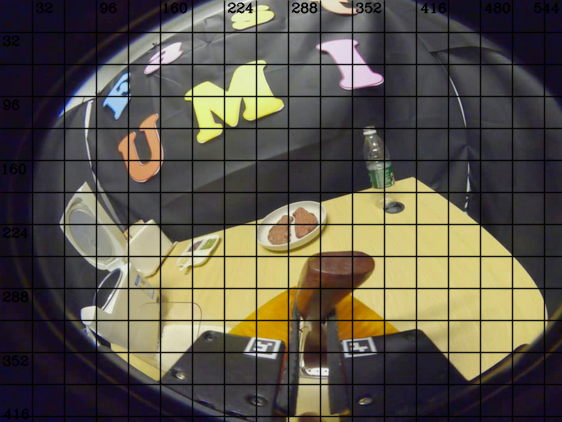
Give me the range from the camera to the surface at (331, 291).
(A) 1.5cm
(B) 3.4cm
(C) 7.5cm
C
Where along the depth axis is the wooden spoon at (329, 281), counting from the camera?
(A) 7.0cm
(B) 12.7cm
A
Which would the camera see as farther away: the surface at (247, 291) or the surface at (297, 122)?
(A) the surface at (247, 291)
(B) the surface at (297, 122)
B
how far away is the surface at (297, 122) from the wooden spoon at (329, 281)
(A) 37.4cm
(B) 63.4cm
B
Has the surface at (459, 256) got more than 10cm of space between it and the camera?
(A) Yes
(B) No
A
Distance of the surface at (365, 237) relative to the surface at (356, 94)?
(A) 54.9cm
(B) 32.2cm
A
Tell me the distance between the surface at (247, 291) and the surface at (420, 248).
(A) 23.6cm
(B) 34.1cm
B
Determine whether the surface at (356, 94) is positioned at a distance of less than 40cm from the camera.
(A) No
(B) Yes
A
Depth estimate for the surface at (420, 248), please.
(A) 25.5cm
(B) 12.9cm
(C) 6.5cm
A
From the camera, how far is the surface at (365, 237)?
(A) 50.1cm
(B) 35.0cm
B
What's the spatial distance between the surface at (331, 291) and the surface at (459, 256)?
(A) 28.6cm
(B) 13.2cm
A
